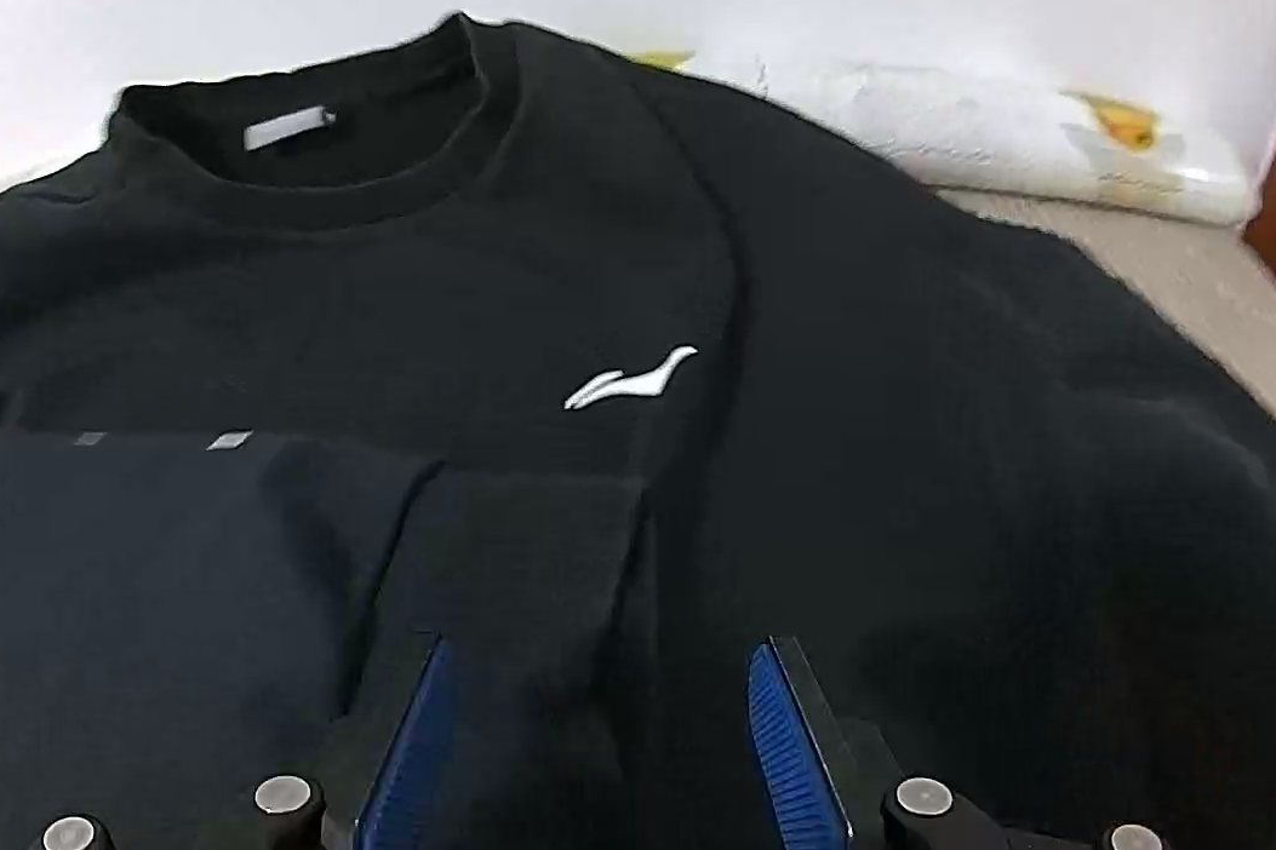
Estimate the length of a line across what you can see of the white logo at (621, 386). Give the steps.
Real size ≈ 3.3 cm
Opposite edges: (564, 406), (675, 368)
Size in pixels = √((675 - 564)² + (406 - 368)²) = 117 px
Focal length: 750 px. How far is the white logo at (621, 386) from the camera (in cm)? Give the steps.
Depth = focal length · real size / size in pixels = 750 · 3.3 / 117 = 21.2 cm
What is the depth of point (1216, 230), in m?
0.25
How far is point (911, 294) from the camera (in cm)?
22.1
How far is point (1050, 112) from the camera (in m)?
0.26
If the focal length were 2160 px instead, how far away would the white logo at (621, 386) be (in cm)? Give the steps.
Depth = focal length · real size / size in pixels = 2160 · 3.3 / 117 = 60.9 cm
